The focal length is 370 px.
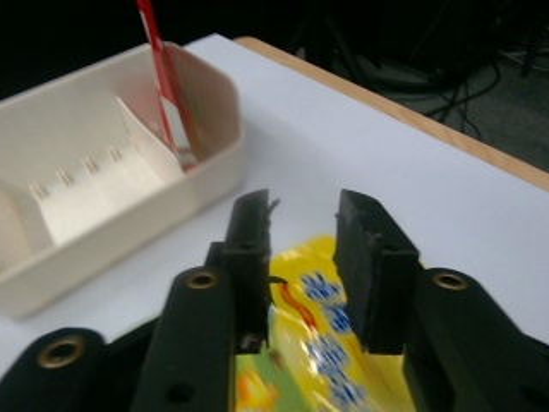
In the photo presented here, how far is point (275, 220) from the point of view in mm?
301

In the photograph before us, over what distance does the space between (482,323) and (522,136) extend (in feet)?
4.843

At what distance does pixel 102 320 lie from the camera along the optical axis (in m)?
0.254

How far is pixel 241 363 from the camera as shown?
0.202m

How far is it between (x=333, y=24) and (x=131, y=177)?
4.241 ft

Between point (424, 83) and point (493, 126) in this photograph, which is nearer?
point (493, 126)

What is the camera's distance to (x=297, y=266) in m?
0.251

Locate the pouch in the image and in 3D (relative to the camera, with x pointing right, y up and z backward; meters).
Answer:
(316, 344), at (0.023, -0.077, -0.207)

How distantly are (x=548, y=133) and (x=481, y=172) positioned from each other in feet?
4.050

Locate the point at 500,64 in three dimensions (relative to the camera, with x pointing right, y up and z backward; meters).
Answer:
(0.957, 0.601, -1.589)

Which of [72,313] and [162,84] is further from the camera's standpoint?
[72,313]

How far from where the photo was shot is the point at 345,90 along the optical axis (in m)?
0.437

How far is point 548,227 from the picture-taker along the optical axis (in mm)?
270

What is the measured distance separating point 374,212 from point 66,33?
3.944ft

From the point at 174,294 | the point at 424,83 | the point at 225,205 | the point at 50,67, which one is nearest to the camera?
the point at 174,294

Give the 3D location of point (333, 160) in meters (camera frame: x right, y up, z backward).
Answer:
(0.054, 0.042, -0.344)

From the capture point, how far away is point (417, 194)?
30.4 cm

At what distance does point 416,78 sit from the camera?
1.534m
